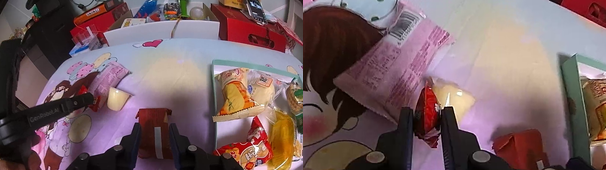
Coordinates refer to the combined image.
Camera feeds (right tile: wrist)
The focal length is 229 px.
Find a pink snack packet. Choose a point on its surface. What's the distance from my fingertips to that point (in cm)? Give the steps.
Where the fingertips would meet: pixel (423, 115), depth ≈ 13.1 cm
Pink snack packet: pixel (395, 60), depth ≈ 17.1 cm
Ahead = object depth − fingertip depth = 17.1 − 13.1 = 4.0 cm
Right of the fingertips ≈ -2.1 cm
Down from the fingertips ≈ -3.1 cm
Total distance = √(ahead² + right² + down²) = √(4.0² + (-2.1)² + (-3.1)²) = 5.5 cm
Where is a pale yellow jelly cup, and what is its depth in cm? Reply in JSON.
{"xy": [457, 96], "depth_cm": 17.3}
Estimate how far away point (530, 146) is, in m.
0.17
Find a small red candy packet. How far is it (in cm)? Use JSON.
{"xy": [427, 111], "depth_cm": 11.5}
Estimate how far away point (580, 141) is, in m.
0.20
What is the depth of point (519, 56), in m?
0.26
